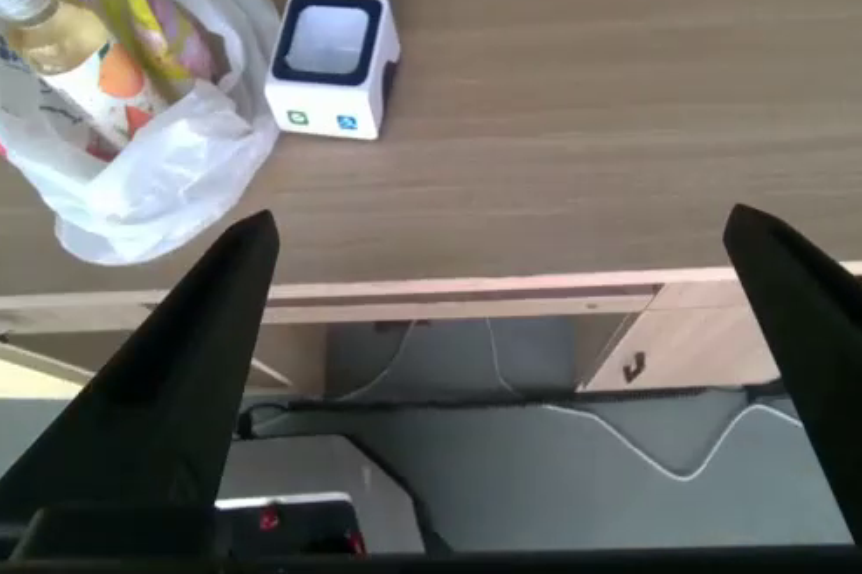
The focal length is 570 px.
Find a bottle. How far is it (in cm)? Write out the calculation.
Location: (58, 34)
Opposite edges: (37, 74), (95, 16)
Size in pixels = √((95 − 37)² + (74 − 16)²) = 82 px
True size ≈ 6.0 cm
Distance = focal length × true size ÷ size in pixels = 570 × 6.0 ÷ 82 = 41.7 cm
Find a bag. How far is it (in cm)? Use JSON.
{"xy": [131, 205], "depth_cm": 40.2}
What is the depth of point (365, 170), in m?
0.50
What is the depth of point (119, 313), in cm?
55.9
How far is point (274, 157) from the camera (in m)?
0.51
